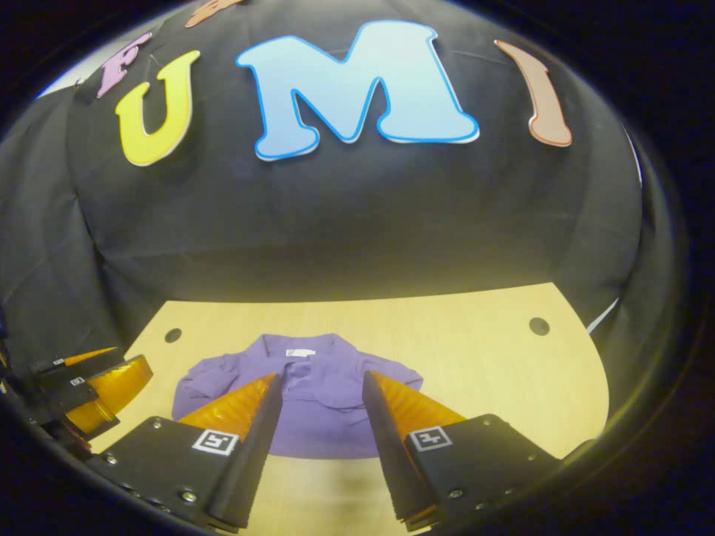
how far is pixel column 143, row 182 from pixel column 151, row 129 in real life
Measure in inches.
~6.1 inches
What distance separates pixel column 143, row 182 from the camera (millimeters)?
~360 millimeters
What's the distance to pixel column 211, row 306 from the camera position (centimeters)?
~55.3 centimeters
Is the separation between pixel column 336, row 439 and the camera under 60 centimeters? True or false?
true
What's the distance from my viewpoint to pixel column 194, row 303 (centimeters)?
~56.2 centimeters
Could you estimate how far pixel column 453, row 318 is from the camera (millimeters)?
~472 millimeters
